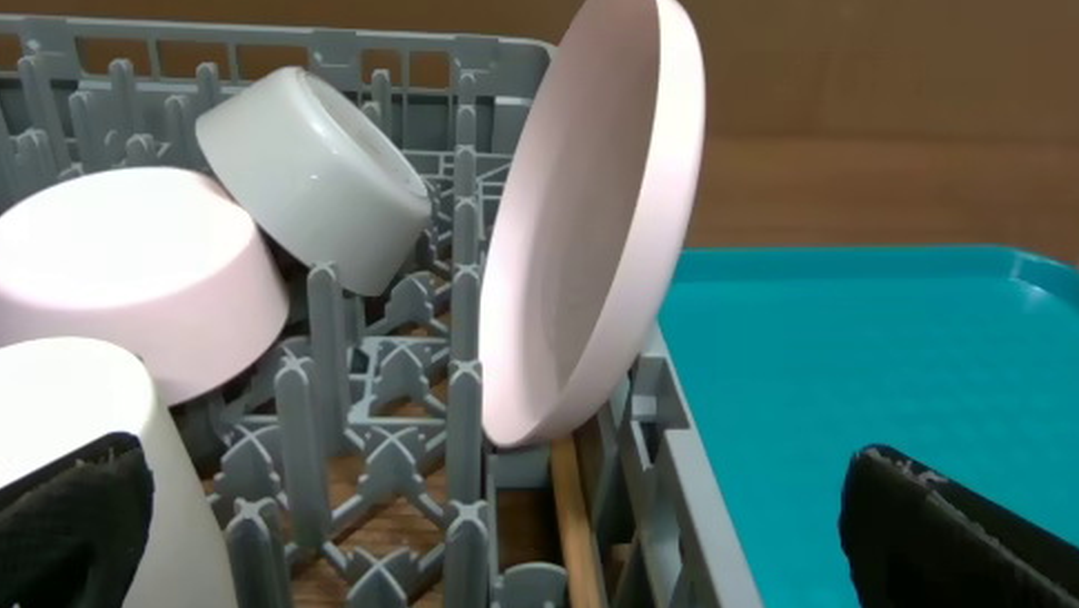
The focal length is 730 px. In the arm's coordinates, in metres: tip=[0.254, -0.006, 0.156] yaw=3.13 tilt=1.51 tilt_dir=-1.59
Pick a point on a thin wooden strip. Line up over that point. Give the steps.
Thin wooden strip: at (572, 506)
Spot straight below the gripper: below the image
Gap right in the image ≈ 0.036 m
Gap up in the image ≈ 0.105 m
Image right, in the arm's axes = (cos(yaw), sin(yaw)) = (cos(3.13), sin(3.13)) = (-1.000, 0.012)
Image up, in the arm's axes = (-sin(yaw), cos(yaw)) = (-0.012, -1.000)
Move = gap right × image right + gap up × image up = 0.036 × (-1.000, 0.012) + 0.105 × (-0.012, -1.000) = (-0.037, -0.105) m
Target = tip + move = (0.254, -0.006) + (-0.037, -0.105) = (0.217, -0.111) m
Length of the move = √((-0.037)² + (-0.105)²) = 0.111 m
Already lined up (within 0.02 m)? 0.111 ≥ 0.02, so no
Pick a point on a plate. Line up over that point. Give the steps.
Plate: at (592, 194)
Spot straight below the gripper: below the image
Gap right in the image ≈ 0.046 m
Gap up in the image ≈ 0.214 m
Image right, in the arm's axes = (cos(yaw), sin(yaw)) = (cos(3.13), sin(3.13)) = (-1.000, 0.012)
Image up, in the arm's axes = (-sin(yaw), cos(yaw)) = (-0.012, -1.000)
Move = gap right × image right + gap up × image up = 0.046 × (-1.000, 0.012) + 0.214 × (-0.012, -1.000) = (-0.049, -0.213) m
Target = tip + move = (0.254, -0.006) + (-0.049, -0.213) = (0.205, -0.219) m
Length of the move = √((-0.049)² + (-0.213)²) = 0.219 m
Already lined up (within 0.02 m)? 0.219 ≥ 0.02, so no
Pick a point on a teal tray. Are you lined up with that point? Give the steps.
Teal tray: at (899, 373)
Spot straight below the gripper: below the image
Gap right in the image ≈ 0.216 m
Gap up in the image ≈ 0.214 m
Image right, in the arm's axes = (cos(yaw), sin(yaw)) = (cos(3.13), sin(3.13)) = (-1.000, 0.012)
Image up, in the arm's axes = (-sin(yaw), cos(yaw)) = (-0.012, -1.000)
Move = gap right × image right + gap up × image up = 0.216 × (-1.000, 0.012) + 0.214 × (-0.012, -1.000) = (-0.219, -0.211) m
Target = tip + move = (0.254, -0.006) + (-0.219, -0.211) = (0.035, -0.217) m
Length of the move = √((-0.219)² + (-0.211)²) = 0.304 m
Lined up (within 0.02 m)? 0.304 ≥ 0.02, so no
